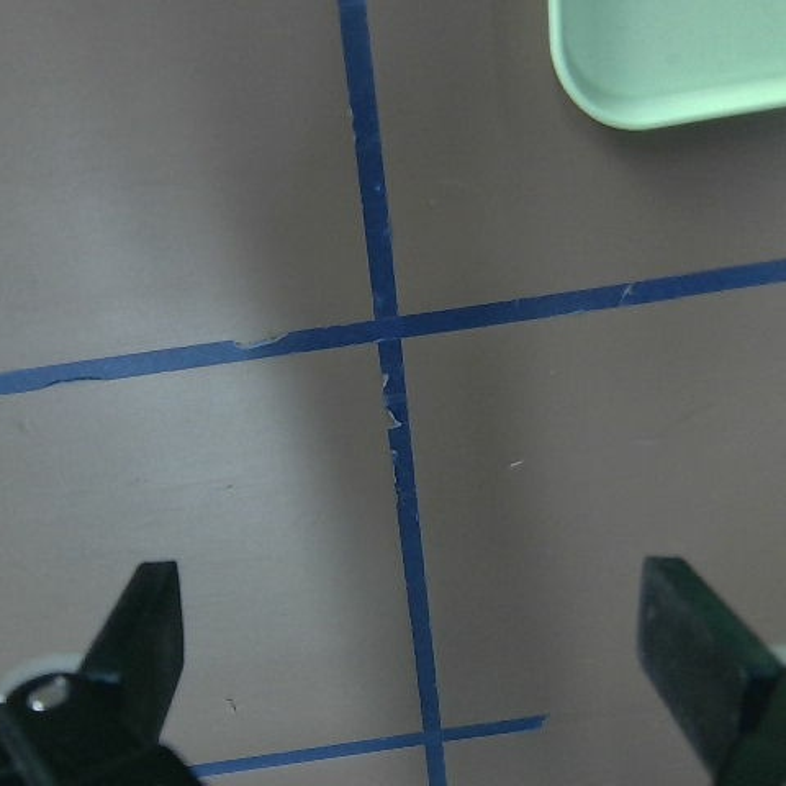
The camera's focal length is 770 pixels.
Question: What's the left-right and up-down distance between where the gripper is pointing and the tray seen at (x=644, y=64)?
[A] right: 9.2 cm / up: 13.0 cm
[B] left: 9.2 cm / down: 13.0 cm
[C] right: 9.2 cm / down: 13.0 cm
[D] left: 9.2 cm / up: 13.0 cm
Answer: A

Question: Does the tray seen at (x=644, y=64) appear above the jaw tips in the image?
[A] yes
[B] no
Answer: A

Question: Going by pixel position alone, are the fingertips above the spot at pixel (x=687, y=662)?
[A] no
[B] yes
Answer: B

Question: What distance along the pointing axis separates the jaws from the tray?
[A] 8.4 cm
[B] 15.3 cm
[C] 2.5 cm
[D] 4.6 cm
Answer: B

